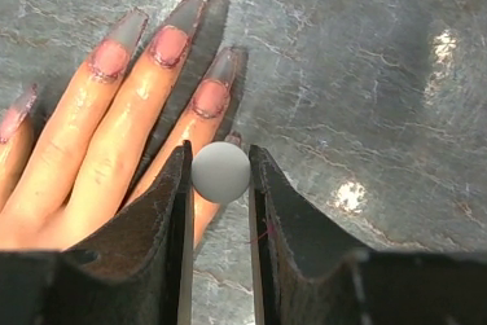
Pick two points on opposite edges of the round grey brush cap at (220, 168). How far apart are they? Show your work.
True span ~ 1.7 cm
Endpoints: (220, 141), (220, 203)
Span in the image = 203 - 141 = 62 px
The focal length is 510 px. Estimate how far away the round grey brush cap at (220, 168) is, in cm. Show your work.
Depth = focal length * true span / span in the image = 510 * 1.7 / 62 = 14.0 cm
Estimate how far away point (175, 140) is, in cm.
17.0
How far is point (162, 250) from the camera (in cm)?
7.8
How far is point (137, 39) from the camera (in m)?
0.154
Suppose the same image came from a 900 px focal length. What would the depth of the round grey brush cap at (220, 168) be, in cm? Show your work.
Depth = focal length * true span / span in the image = 900 * 1.7 / 62 = 24.7 cm
